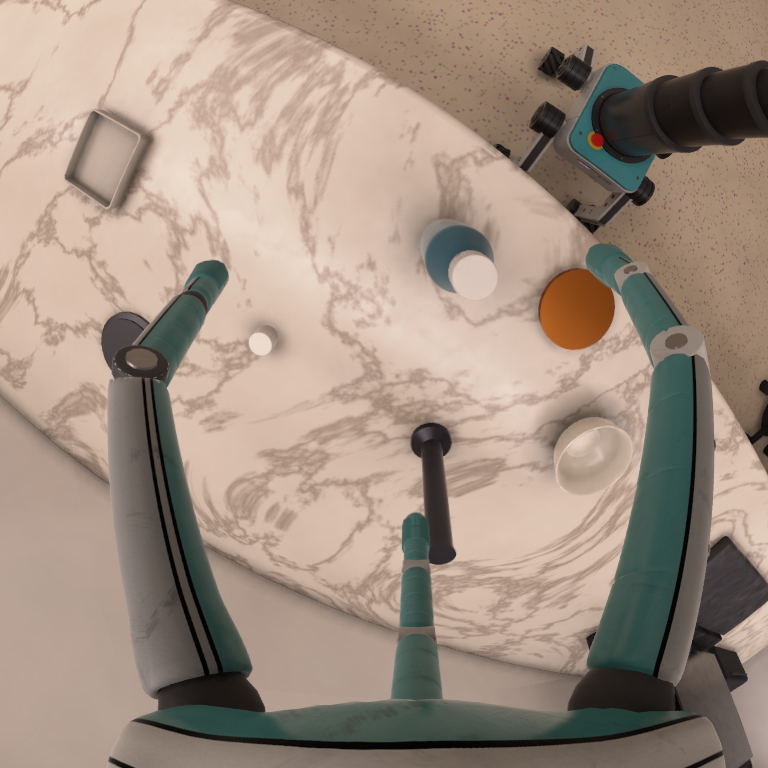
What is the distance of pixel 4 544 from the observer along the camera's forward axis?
14.61 inches

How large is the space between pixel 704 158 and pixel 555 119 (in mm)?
860

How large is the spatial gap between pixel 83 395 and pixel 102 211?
29.3cm

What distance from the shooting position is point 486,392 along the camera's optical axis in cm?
47.1

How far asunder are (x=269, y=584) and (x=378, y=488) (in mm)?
322

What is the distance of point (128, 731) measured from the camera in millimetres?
25

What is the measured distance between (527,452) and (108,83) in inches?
28.80

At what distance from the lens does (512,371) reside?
45.7 cm

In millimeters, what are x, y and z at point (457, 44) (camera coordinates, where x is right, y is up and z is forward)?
(235, 1084, 937)

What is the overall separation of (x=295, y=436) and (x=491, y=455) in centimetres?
26.1

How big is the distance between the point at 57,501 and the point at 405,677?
0.687 metres

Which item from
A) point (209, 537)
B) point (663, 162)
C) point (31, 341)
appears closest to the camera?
point (31, 341)

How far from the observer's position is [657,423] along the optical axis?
0.063m

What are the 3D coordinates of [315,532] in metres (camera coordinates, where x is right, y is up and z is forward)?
(-0.108, -0.235, 0.596)

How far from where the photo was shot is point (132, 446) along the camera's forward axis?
0.205ft

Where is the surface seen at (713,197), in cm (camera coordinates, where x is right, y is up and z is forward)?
(128.2, 72.6, 105.9)

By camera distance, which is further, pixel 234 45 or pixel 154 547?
pixel 234 45

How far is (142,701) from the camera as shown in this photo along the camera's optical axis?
1.163 feet

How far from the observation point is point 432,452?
1.506 ft

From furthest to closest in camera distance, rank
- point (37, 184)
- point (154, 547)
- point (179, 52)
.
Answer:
point (37, 184) > point (179, 52) > point (154, 547)

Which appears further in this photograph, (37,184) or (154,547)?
(37,184)

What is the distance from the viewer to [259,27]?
29.1 cm

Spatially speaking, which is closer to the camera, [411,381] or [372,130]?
[372,130]
